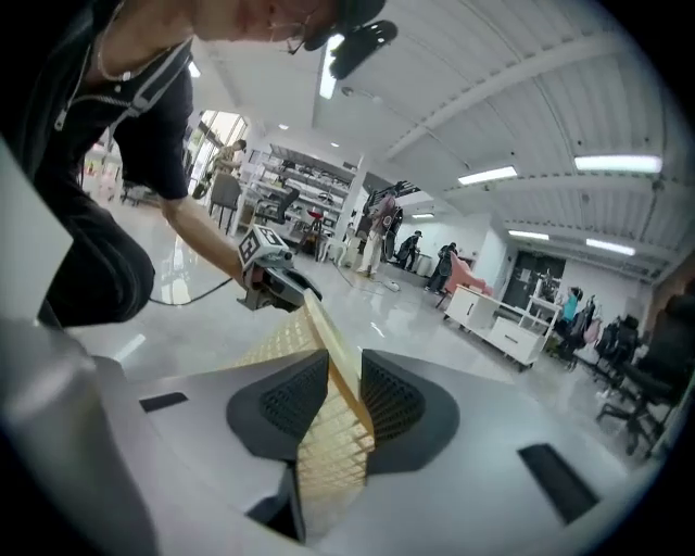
1. please estimate depth for the spot at pixel (363, 286)
[feet] Format: JSON
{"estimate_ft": 6.9}
2. quick check: the spot at pixel (323, 192) or the spot at pixel (366, 319) closer to cam? Format: JSON
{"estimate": "spot at pixel (366, 319)"}
3. Find which of the spot at pixel (444, 163) and the spot at pixel (408, 125) lies farther from the camera. Format: JSON
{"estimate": "spot at pixel (444, 163)"}
4. what depth is the spot at pixel (339, 261) at
[feet] Format: JSON
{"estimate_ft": 9.6}
